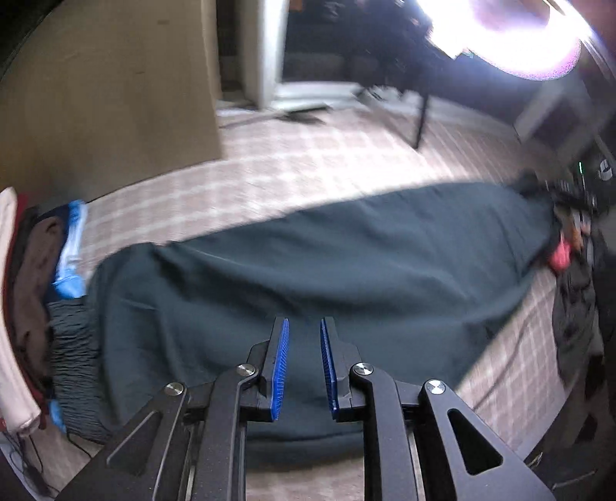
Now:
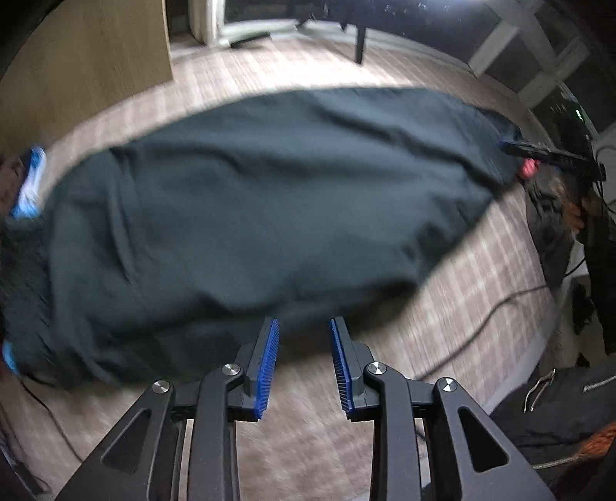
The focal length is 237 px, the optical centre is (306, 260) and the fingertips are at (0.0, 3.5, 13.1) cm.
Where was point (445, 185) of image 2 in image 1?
[476, 309]
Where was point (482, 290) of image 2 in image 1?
[492, 402]
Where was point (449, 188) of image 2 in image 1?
[480, 311]
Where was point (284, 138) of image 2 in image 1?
[330, 267]
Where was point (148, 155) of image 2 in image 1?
[197, 274]
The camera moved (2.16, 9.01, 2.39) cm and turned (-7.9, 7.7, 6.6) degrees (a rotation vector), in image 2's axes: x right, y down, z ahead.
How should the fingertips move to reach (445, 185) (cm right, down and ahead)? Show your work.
In image 1: (476, 309)
Lens distortion: too large to triangulate
Depth ≈ 22.8 cm
Right of the camera ≈ 16.1 cm
Down from the camera ≈ -8.6 cm
From the fingertips = (right, down, depth) - fingertips = (16.1, -8.6, 22.8) - (0.0, 3.5, 13.1) = (16.1, -12.1, 9.7) cm
If I closed now, would that point be between the fingertips? no
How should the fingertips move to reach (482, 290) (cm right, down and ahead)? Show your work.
In image 1: (492, 402)
Lens distortion: too large to triangulate
Depth ≈ 22.3 cm
Right of the camera ≈ 21.0 cm
Down from the camera ≈ 3.7 cm
From the fingertips = (right, down, depth) - fingertips = (21.0, 3.7, 22.3) - (0.0, 3.5, 13.1) = (21.0, 0.2, 9.2) cm
If I closed now, would that point be between the fingertips? no
